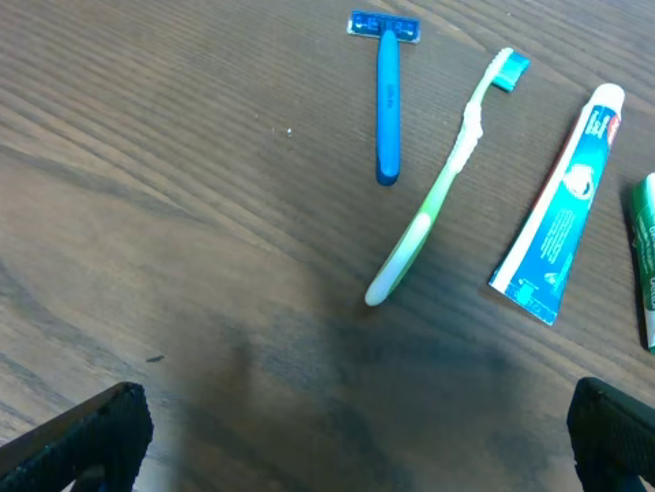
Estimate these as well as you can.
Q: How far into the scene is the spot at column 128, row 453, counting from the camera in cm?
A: 9.0 cm
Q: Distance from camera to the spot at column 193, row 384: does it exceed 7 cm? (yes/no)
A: yes
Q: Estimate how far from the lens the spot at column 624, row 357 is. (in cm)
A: 18.9 cm
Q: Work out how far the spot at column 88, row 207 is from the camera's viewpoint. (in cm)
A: 19.5 cm
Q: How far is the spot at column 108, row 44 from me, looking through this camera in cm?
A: 23.7 cm
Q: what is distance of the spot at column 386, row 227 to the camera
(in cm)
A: 20.6 cm
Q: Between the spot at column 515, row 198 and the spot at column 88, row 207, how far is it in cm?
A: 20.0 cm
